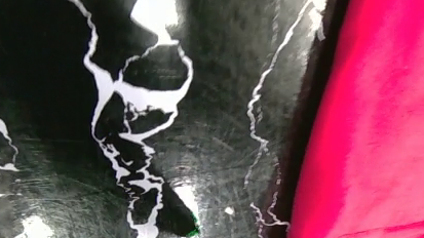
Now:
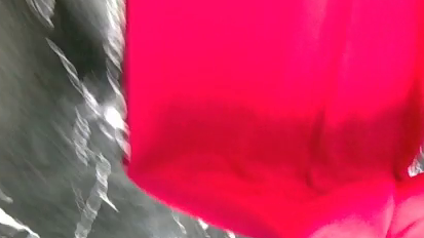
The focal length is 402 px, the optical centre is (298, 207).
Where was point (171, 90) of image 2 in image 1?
out of view
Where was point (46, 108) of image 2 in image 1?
out of view
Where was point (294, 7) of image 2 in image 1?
out of view
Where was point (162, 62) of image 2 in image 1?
out of view
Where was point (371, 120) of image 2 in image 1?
out of view
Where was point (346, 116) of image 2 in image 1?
out of view
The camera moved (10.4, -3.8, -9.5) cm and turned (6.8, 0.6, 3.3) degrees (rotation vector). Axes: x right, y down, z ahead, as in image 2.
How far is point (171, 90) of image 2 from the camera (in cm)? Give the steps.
Match in image 1: out of view, so can't triangulate
Depth by eye ≈ 19.4 cm
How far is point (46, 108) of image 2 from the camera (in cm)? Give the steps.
Match in image 1: out of view, so can't triangulate
Depth by eye ≈ 17.8 cm
